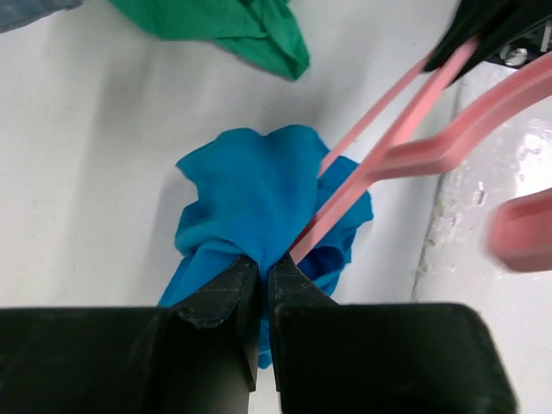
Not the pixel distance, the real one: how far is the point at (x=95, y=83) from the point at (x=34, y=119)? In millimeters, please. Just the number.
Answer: 92
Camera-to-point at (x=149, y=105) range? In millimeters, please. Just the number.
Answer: 434
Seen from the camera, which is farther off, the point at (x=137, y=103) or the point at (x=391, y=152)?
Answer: point at (x=137, y=103)
